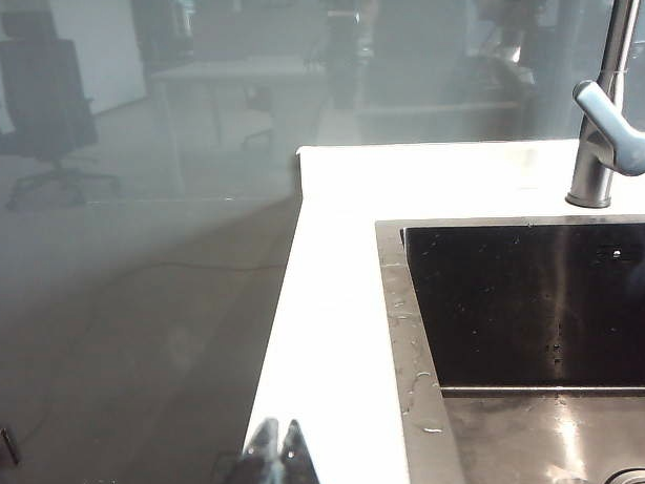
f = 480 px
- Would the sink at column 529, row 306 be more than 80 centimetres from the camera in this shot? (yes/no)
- No
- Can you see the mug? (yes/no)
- No
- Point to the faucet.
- column 606, row 128
